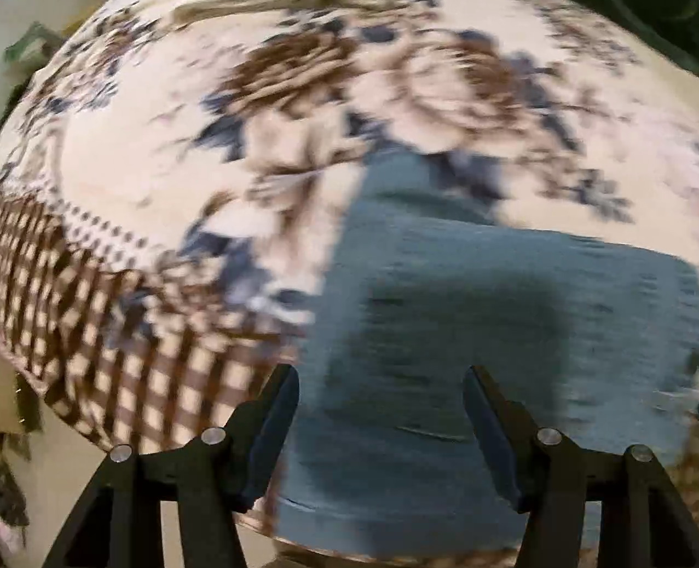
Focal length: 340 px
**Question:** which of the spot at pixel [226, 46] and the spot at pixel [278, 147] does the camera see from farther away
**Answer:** The spot at pixel [226, 46]

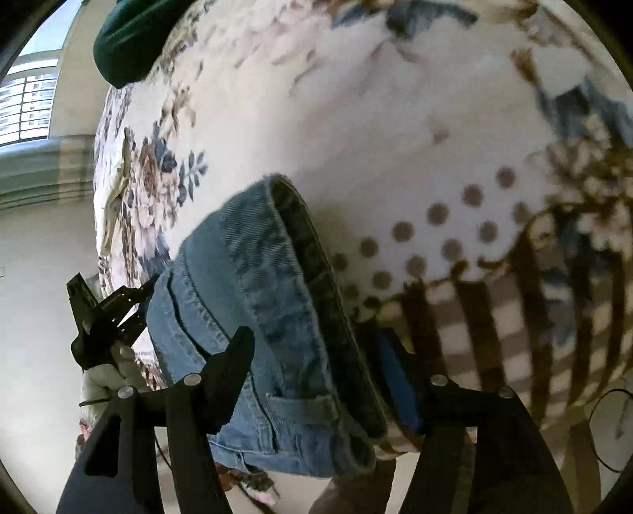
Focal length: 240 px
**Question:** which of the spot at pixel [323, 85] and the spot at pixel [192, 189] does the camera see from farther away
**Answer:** The spot at pixel [192, 189]

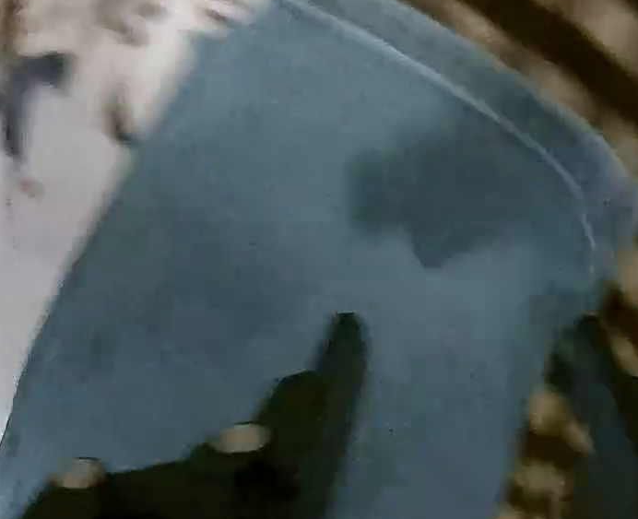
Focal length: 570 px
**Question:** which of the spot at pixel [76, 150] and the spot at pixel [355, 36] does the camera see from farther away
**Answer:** The spot at pixel [76, 150]

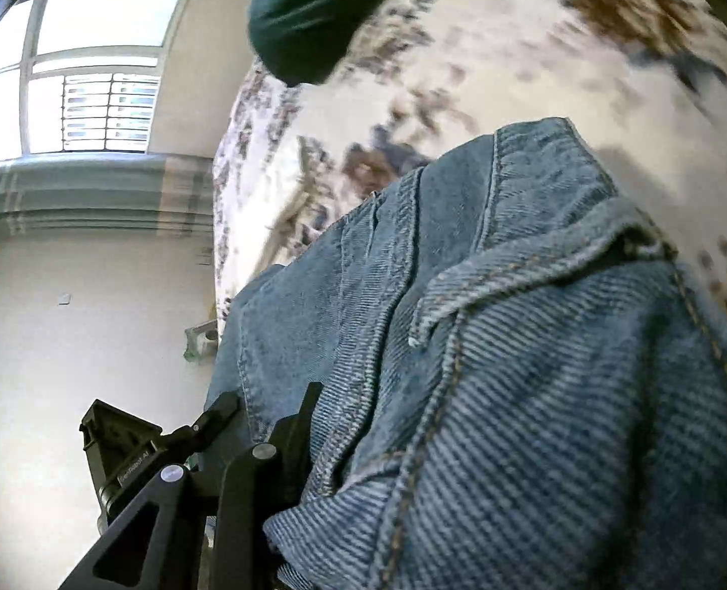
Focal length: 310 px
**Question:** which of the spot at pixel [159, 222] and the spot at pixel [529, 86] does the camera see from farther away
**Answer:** The spot at pixel [159, 222]

